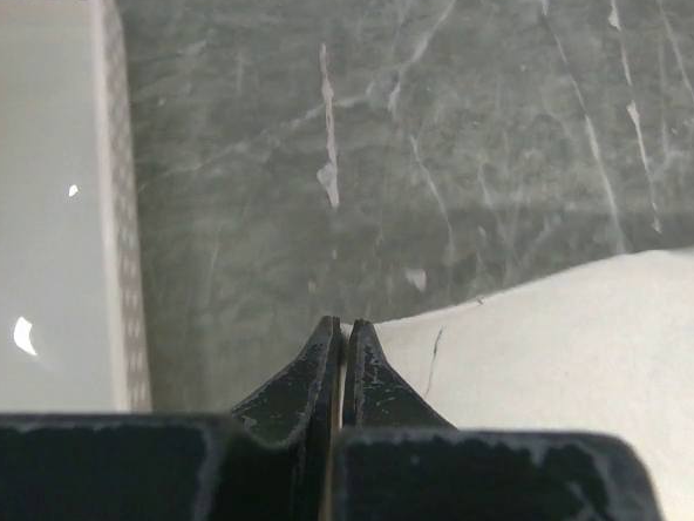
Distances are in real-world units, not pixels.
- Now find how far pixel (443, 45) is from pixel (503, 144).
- 7.7 centimeters
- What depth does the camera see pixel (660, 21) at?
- 37.2 centimeters
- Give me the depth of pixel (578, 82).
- 34.9 centimeters
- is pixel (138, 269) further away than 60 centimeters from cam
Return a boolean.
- false
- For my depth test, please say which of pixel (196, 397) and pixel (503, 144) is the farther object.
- pixel (503, 144)
